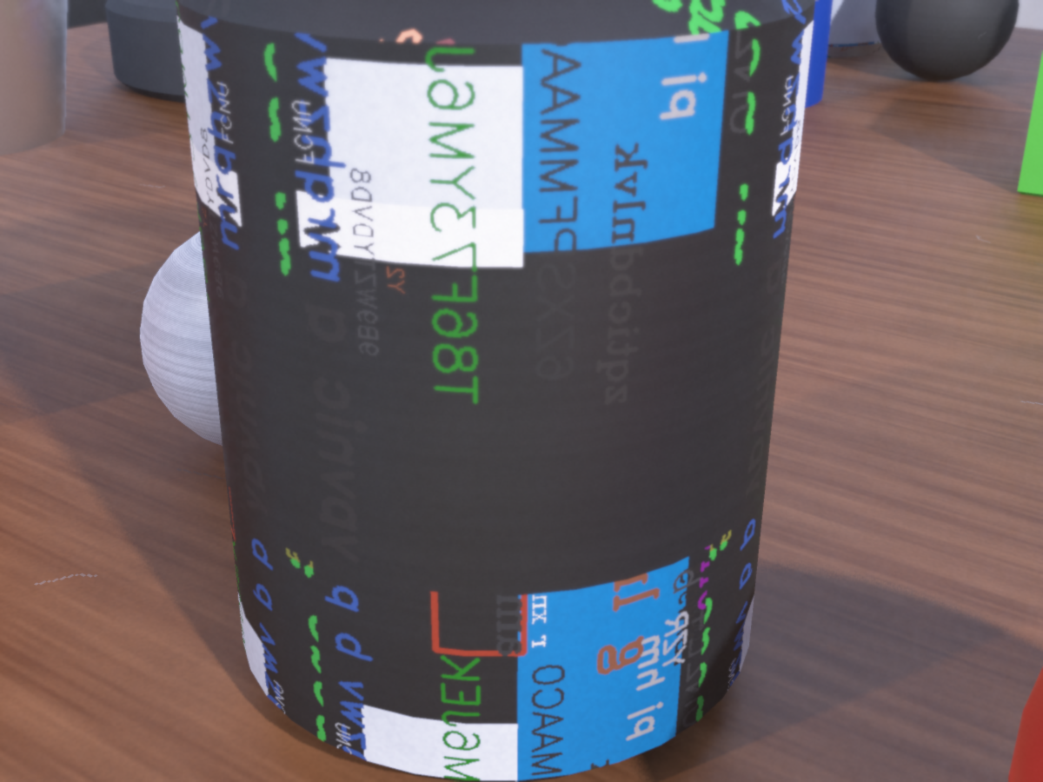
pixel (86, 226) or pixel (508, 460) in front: Pixel (508, 460)
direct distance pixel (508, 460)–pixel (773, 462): 11.3 centimetres
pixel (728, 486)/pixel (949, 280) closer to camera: Pixel (728, 486)
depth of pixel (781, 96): 13.3 centimetres
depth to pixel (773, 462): 23.6 centimetres
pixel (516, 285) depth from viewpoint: 12.5 centimetres
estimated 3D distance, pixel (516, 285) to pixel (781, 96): 3.5 centimetres
